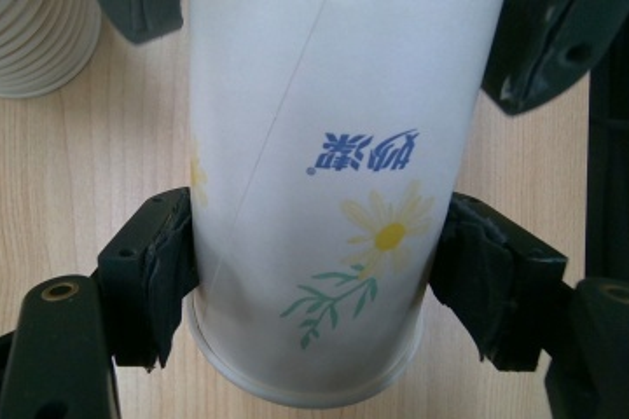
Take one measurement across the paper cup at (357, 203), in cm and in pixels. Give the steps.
Real size ~ 5.0 cm
Endpoints: (193, 203), (447, 204)
Size in the image = sqrt((447 - 193)**2 + (204 - 203)**2) = 254 px
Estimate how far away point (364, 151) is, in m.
0.060
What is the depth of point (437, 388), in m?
0.180
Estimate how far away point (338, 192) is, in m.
0.062
